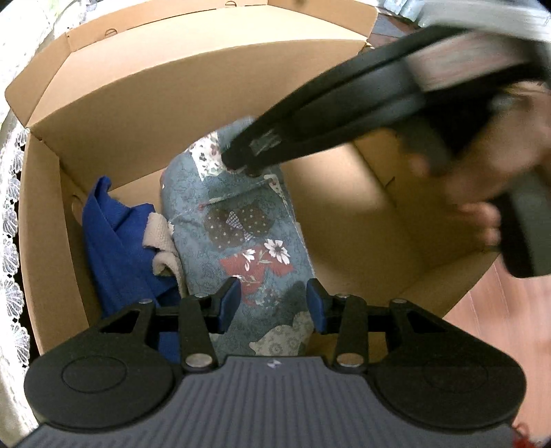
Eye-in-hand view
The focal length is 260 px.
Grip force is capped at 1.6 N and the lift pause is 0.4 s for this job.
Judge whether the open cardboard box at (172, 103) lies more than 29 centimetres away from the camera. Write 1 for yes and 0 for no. 0
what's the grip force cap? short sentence The grip force cap is 1.6 N.
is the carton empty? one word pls No
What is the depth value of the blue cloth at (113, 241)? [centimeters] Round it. Approx. 15 centimetres.
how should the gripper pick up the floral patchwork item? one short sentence Pinch a good fold of the fabric and lift it slowly so it stays folded.
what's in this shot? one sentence A black gripper is over an open cardboard box holding a folded grey-blue floral patchwork fabric item and a dark blue cloth, with a blurry hand and black device at the upper right.
